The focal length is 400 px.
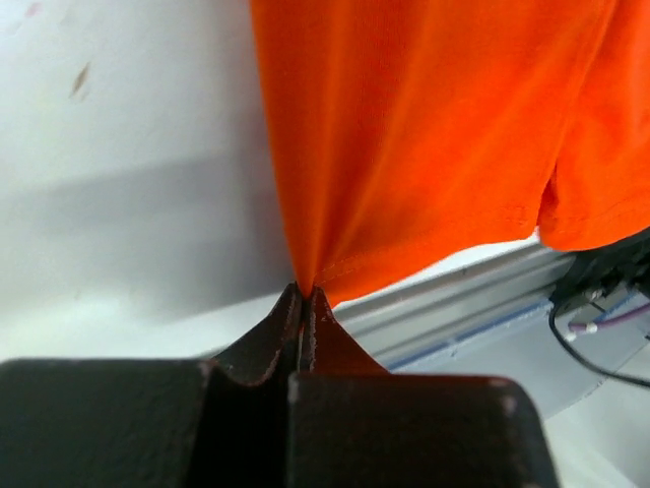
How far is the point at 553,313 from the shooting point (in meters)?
0.289

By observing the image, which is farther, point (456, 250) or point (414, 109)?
point (456, 250)

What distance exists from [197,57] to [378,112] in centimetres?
5.1

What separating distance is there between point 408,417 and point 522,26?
0.127 meters

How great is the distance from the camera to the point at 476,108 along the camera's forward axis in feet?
0.427

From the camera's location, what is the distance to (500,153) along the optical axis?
148 millimetres

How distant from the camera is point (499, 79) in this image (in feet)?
0.414

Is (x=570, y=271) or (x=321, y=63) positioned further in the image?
(x=570, y=271)

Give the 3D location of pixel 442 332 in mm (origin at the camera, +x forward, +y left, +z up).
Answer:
(247, -74, -54)

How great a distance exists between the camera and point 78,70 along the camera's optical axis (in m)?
0.079

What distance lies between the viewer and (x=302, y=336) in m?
0.099

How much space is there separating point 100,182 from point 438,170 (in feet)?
0.349

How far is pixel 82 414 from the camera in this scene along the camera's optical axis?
31 millimetres

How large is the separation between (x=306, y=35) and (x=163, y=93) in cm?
3.6

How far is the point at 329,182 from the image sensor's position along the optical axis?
0.407 ft

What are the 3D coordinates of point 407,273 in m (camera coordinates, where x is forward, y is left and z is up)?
(0.165, -0.035, -0.011)

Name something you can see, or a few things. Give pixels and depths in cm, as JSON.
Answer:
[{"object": "orange t-shirt", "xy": [406, 153], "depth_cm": 13.1}]

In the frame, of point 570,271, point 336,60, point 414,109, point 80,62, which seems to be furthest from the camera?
point 570,271
